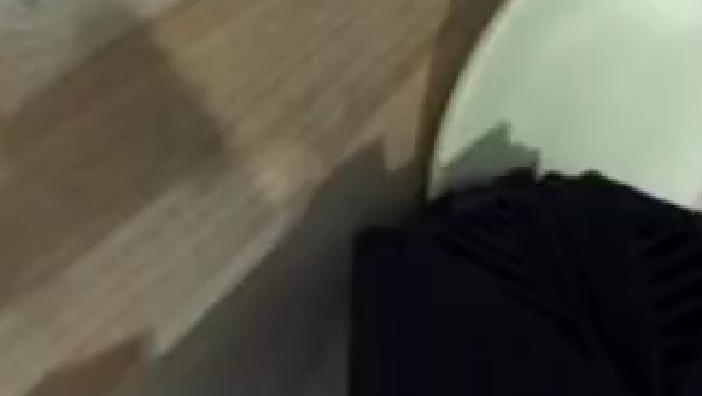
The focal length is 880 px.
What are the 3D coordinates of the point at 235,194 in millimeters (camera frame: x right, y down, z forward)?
(-18, -1, 138)

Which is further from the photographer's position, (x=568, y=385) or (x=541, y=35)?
(x=541, y=35)

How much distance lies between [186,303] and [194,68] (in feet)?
0.120

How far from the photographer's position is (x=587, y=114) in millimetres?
205

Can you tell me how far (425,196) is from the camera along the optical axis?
0.185 metres

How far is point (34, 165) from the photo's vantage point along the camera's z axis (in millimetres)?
106

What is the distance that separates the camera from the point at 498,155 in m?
0.192

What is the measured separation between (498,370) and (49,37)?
81mm

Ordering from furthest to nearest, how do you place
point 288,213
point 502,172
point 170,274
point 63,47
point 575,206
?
1. point 502,172
2. point 575,206
3. point 288,213
4. point 170,274
5. point 63,47

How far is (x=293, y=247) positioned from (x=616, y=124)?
9.6cm

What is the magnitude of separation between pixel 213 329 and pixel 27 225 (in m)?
0.043

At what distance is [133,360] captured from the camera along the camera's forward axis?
0.129m

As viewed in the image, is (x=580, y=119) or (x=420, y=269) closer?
(x=420, y=269)

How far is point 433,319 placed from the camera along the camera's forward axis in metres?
0.145

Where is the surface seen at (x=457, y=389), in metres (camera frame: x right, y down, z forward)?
(0.016, 0.028, 0.134)

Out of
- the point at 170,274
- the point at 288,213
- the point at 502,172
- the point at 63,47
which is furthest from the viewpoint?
the point at 502,172

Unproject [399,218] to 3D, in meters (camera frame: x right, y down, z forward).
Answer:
(0.010, 0.004, 0.187)

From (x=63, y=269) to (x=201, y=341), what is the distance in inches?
1.31

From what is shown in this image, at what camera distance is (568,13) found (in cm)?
19.1

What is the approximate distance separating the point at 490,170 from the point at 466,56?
0.026 metres

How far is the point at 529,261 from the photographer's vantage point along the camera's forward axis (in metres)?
0.159

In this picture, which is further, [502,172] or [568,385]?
[502,172]

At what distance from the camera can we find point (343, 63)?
153 mm
